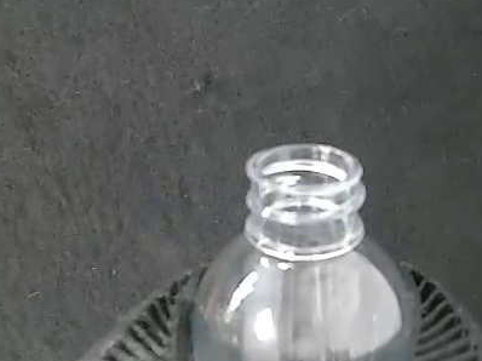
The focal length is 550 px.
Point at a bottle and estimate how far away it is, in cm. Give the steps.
Pixel: (304, 308)
Edge pixels: (193, 324), (411, 324)
Size in pixels = 411 - 193 = 218 px
Real size ≈ 4.4 cm
Distance from the camera = focal length × real size / size in pixels = 550 × 4.4 / 218 = 11.1 cm
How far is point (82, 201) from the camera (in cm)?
23.5
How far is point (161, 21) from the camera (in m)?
0.23
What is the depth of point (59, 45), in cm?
23.3
